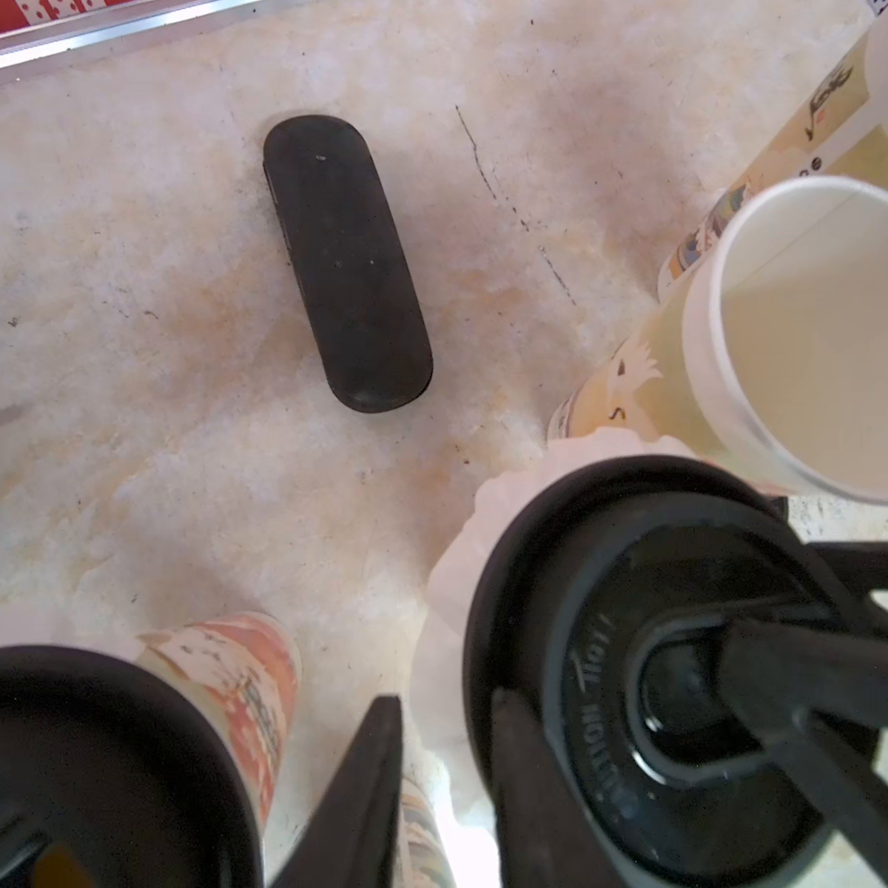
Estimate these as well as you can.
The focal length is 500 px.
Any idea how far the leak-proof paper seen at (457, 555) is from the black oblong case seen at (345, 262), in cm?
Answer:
19.1
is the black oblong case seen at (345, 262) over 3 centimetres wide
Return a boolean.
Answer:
True
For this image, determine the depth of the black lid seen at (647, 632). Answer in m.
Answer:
0.094
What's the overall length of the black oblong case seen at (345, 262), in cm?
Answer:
16.1
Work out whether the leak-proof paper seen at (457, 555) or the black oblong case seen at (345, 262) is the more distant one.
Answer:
black oblong case
